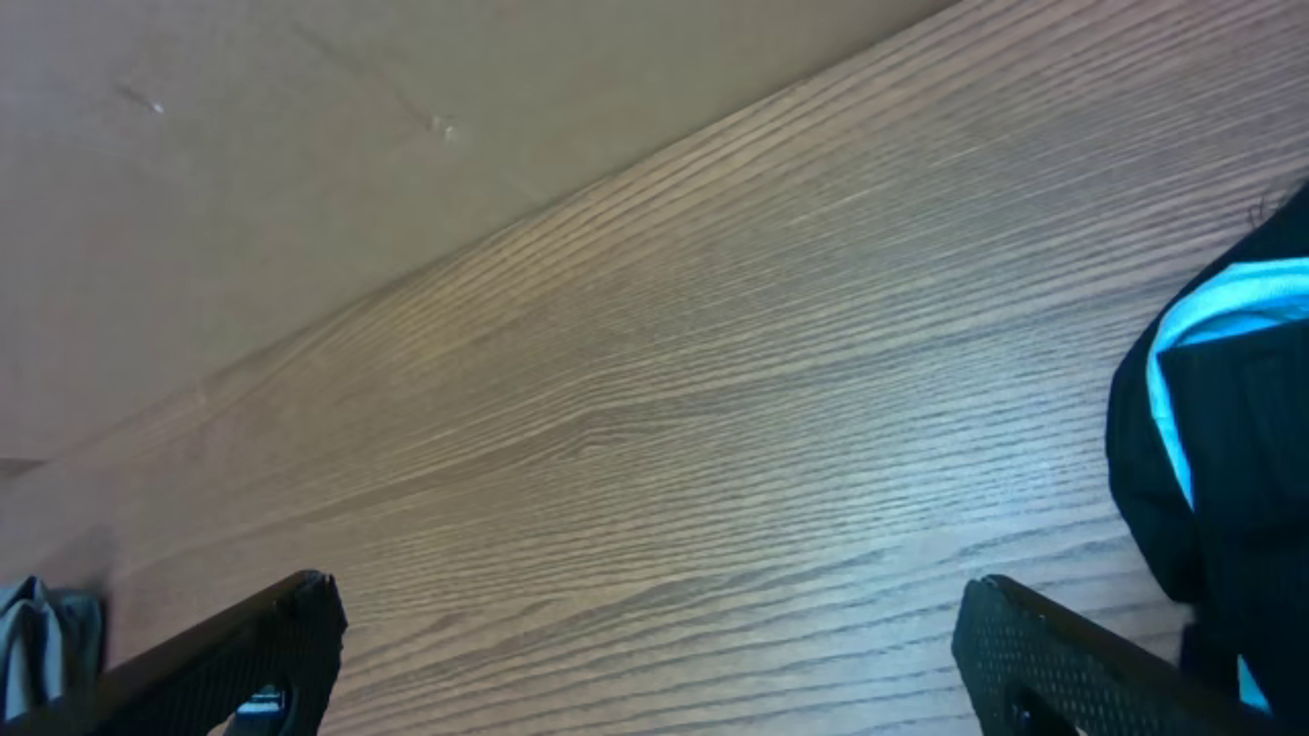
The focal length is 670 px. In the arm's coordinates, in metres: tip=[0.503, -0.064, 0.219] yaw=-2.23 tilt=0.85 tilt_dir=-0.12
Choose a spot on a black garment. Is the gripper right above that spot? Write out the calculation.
Black garment: at (1228, 471)
Going straight down, the gripper lands at: (916, 572)
Error right in the image ≈ 0.106 m
Error up in the image ≈ 0.034 m
Image right, in the arm's axes = (cos(yaw), sin(yaw)) = (cos(-2.23), sin(-2.23)) = (-0.612, -0.790)
Image up, in the arm's axes = (-sin(yaw), cos(yaw)) = (0.790, -0.612)
Move = error right × image right + error up × image up = 0.106 × (-0.612, -0.790) + 0.034 × (0.790, -0.612) = (-0.038, -0.105) m
New position = tip + move = (0.503, -0.064) + (-0.038, -0.105) = (0.465, -0.169) m
Distance to move = √((-0.038)² + (-0.105)²) = 0.112 m
Lined up (within 0.02 m)? 0.112 ≥ 0.02, so no
